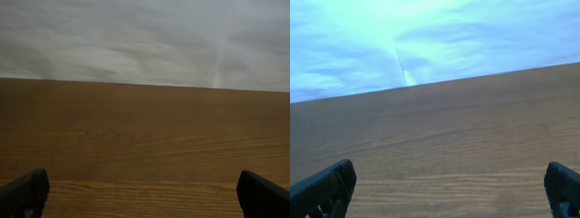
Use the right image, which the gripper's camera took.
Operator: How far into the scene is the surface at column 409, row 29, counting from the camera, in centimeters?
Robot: 58.7 centimeters, roughly.
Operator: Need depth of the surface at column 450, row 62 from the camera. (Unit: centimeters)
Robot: Its depth is about 63.6 centimeters.
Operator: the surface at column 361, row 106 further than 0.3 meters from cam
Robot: Yes.
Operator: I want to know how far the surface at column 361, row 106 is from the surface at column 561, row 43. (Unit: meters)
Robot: Straight line: 0.650 meters.
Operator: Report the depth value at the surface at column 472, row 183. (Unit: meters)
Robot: 0.331 meters or so.
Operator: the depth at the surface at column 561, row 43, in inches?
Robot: That's 22.2 inches.
